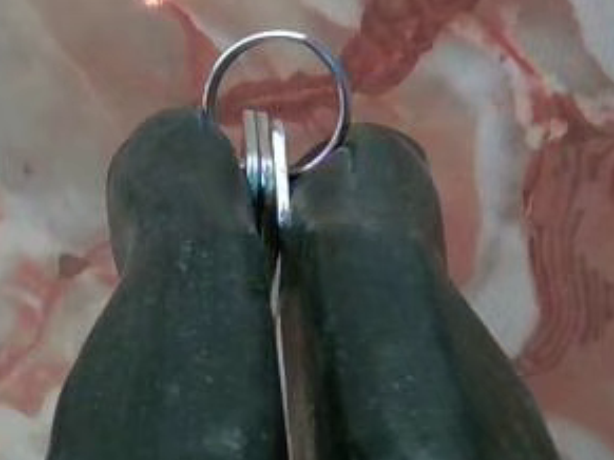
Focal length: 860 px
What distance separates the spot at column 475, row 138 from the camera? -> Approx. 18.2 cm.
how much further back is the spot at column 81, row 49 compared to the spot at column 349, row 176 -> Approx. 13.2 cm.
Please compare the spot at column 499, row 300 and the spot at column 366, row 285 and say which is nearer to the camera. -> The spot at column 366, row 285.
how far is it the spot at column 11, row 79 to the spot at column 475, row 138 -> Approx. 13.9 cm.
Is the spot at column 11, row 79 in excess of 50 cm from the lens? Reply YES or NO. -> NO.
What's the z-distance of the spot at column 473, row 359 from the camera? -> Approx. 6.7 cm.
